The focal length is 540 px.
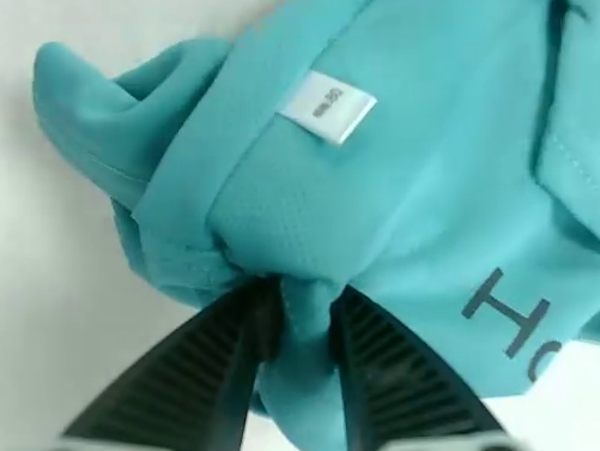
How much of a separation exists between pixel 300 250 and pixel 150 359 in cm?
4.6

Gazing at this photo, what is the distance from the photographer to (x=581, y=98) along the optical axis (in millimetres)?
158

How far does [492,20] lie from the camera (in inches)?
6.27

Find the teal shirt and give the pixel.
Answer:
(408, 168)

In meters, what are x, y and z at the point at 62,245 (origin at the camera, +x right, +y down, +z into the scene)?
(-0.073, 0.006, 0.171)

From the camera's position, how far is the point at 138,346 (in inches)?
6.90

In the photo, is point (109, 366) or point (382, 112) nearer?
point (382, 112)

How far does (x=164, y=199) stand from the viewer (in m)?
0.139

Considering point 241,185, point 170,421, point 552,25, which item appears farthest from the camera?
point 552,25

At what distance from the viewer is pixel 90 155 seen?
5.86 inches

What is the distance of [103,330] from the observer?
0.572ft

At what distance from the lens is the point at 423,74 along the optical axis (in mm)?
151

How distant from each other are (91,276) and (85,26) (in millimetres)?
77

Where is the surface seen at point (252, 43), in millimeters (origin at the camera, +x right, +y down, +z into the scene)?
(-13, -49, 145)

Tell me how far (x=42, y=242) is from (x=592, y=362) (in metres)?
0.178

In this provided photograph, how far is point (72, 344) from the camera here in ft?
0.575

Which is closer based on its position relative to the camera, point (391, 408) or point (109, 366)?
point (391, 408)

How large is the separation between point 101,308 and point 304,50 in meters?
0.101

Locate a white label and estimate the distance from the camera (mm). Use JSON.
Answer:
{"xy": [327, 107], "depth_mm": 142}
